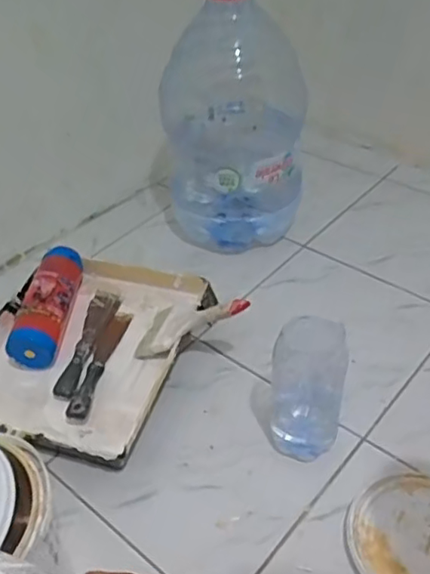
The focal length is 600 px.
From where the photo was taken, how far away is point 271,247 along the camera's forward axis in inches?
41.90

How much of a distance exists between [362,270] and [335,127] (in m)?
0.351

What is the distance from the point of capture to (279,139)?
3.682ft

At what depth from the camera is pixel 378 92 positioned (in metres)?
1.011

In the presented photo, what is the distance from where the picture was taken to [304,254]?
3.440ft

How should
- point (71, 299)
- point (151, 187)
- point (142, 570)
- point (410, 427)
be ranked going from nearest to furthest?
point (142, 570) → point (410, 427) → point (71, 299) → point (151, 187)

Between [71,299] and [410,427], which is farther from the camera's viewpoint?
[71,299]

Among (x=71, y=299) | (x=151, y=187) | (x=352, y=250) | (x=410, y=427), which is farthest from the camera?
(x=151, y=187)

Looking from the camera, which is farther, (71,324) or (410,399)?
(71,324)

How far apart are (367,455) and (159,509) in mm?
268

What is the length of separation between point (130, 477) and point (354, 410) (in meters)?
0.307

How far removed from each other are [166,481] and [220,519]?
0.278ft

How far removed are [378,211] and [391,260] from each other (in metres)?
0.144

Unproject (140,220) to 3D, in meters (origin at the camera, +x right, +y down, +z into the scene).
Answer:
(-0.143, -0.127, 1.146)

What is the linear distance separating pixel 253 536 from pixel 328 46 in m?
0.683

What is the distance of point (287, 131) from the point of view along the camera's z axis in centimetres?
110.0

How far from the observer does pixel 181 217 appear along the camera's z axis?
1055mm

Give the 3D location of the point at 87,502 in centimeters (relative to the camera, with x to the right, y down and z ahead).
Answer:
(-15.7, 26.4, 72.3)

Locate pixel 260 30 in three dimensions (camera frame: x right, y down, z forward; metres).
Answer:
(0.069, -0.386, 0.903)

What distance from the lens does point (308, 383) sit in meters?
0.726

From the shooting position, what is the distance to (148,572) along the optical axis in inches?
25.85

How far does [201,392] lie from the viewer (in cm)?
85.1

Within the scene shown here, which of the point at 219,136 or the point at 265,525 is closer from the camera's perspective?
the point at 265,525
